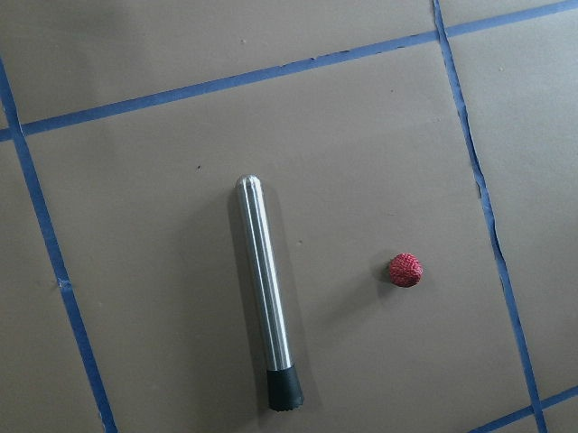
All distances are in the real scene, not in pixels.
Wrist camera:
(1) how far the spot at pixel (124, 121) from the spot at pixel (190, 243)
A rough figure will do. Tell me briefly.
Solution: It's about 121 millimetres.
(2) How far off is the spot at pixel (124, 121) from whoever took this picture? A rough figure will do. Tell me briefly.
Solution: Its depth is about 366 millimetres.
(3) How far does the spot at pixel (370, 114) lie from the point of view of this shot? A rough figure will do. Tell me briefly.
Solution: Estimated at 405 millimetres.
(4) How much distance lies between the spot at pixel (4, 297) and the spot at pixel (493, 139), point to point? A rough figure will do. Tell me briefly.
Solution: My estimate is 476 millimetres.
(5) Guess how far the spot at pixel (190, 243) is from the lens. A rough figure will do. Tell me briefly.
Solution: 376 millimetres, roughly.
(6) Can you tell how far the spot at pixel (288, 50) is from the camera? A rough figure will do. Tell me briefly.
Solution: 391 millimetres from the camera.
